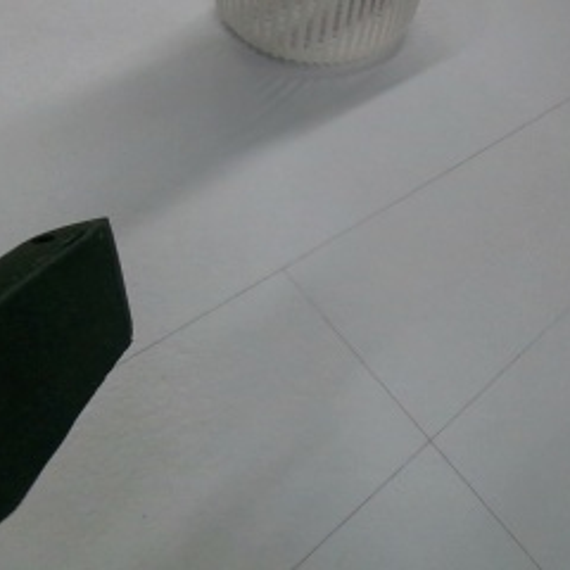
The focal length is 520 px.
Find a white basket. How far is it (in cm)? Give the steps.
Position in the image: (302, 29)
Edge pixels: (233, 32), (402, 32)
Span in the image = 402 - 233 = 169 px
Physical span ≈ 9.7 cm
Depth = focal length * physical span / span in the image = 520 * 9.7 / 169 = 29.8 cm
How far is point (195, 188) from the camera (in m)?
0.235
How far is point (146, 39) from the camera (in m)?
0.281
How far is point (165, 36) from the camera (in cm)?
28.6
